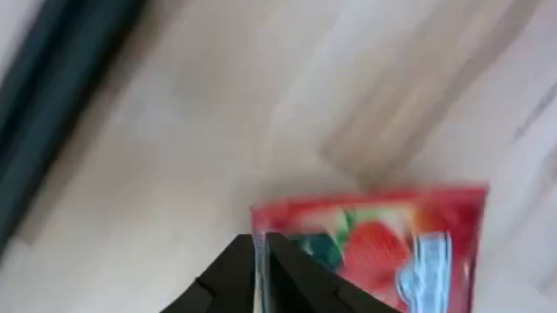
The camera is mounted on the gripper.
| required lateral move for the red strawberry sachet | right |
